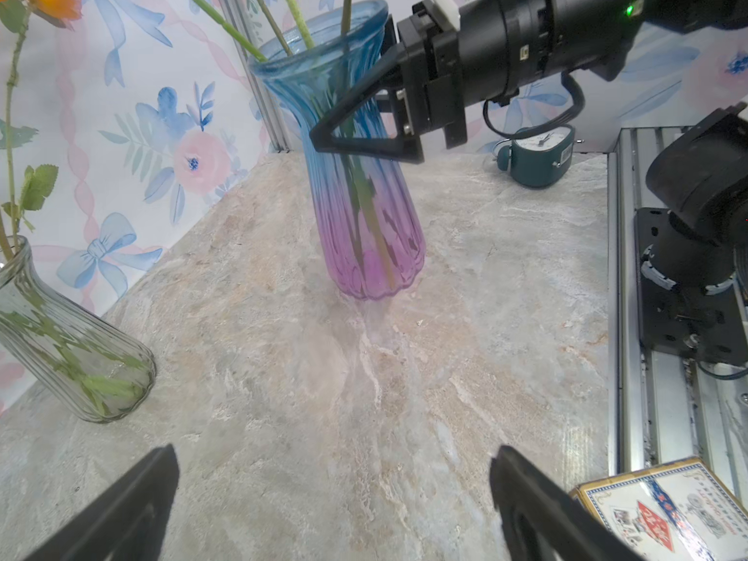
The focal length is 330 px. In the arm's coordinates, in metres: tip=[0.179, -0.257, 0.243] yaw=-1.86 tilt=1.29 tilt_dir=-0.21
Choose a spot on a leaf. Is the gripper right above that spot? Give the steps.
Leaf: pixel (39, 184)
Where the gripper would land: below the image
Error right in the image ≈ -0.313 m
Error up in the image ≈ 0.274 m
Image right, in the arm's axes = (cos(yaw), sin(yaw)) = (cos(-1.86), sin(-1.86)) = (-0.285, -0.958)
Image up, in the arm's axes = (-sin(yaw), cos(yaw)) = (0.958, -0.285)
Move = error right * image right + error up * image up = -0.313 * (-0.285, -0.958) + 0.274 * (0.958, -0.285) = (0.352, 0.222) m
Target = tip + move = (0.179, -0.257) + (0.352, 0.222) = (0.531, -0.035) m
Length of the move = sqrt(0.352^2 + 0.222^2) = 0.416 m
Lined up (within 0.02 m)? 0.416 >= 0.02, so no
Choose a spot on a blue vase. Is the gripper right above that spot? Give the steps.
Blue vase: pixel (364, 212)
Where the gripper would land: below the image
Error right in the image ≈ 0.011 m
Error up in the image ≈ 0.213 m
Image right, in the arm's axes = (cos(yaw), sin(yaw)) = (cos(-1.86), sin(-1.86)) = (-0.285, -0.958)
Image up, in the arm's axes = (-sin(yaw), cos(yaw)) = (0.958, -0.285)
Move = error right * image right + error up * image up = 0.011 * (-0.285, -0.958) + 0.213 * (0.958, -0.285) = (0.201, -0.071) m
Target = tip + move = (0.179, -0.257) + (0.201, -0.071) = (0.380, -0.328) m
Length of the move = sqrt(0.201^2 + (-0.071)^2) = 0.213 m
Lined up (within 0.02 m)? 0.213 >= 0.02, so no
